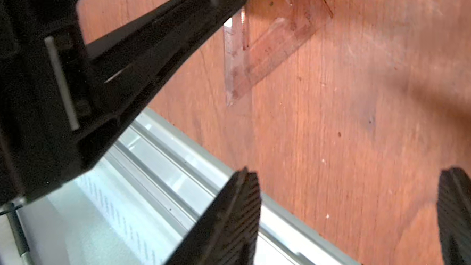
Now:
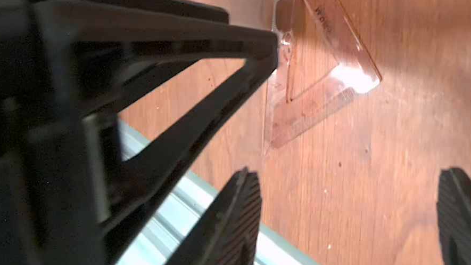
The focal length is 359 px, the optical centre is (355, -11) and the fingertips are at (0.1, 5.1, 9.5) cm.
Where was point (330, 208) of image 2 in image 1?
[328, 178]
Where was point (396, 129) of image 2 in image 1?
[405, 99]
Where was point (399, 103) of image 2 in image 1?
[409, 70]
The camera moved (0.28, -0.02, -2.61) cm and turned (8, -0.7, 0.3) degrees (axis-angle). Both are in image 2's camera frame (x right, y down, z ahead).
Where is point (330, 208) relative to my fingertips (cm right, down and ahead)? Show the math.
Same point in image 1: (328, 178)
Lens distortion: small
With the camera's turn undone = (328, 178) rotated by (-8, 0.7, -0.3) degrees = (331, 248)
Shift in y = 248 − 208 = 40 px
Pixels from centre = 248 − (-11) = 259 px
Depth = (focal length × move down − pixels from centre × move ahead) ÷ shift = (359 × (-0.02) − 259 × (-2.61)) ÷ 40 = (-7.18 − (-675.99)) ÷ 40 = 668.81 ÷ 40 = 16.7 cm
Right of the camera ≈ -1.2 cm
Down from the camera ≈ 9.5 cm
From the fingertips = (right, down, depth) − fingertips = (-1.2, 9.5, 16.7) − (0.1, 5.1, 9.5) = (-1.3, 4.4, 7.2) cm
Would closing now pinch that exact spot? no
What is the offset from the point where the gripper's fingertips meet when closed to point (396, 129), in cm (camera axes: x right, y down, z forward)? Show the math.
Same point in image 1: (405, 99)
Lens distortion: small, but non-square pixels can throw off triangulation
Estimated depth ≈ 13.7 cm
Right of the camera ≈ 1.6 cm
Down from the camera ≈ 5.0 cm
From the fingertips = (right, down, depth) − fingertips = (1.6, 5.0, 13.7) − (0.1, 5.1, 9.5) = (1.5, -0.1, 4.2) cm
Would closing now pinch that exact spot? no
